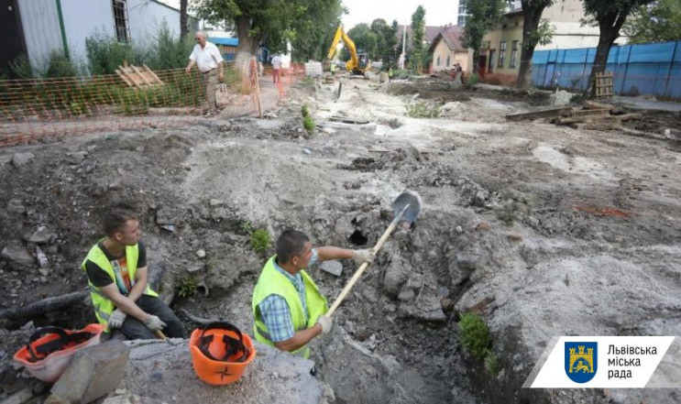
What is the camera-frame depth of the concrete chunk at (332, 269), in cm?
493.0
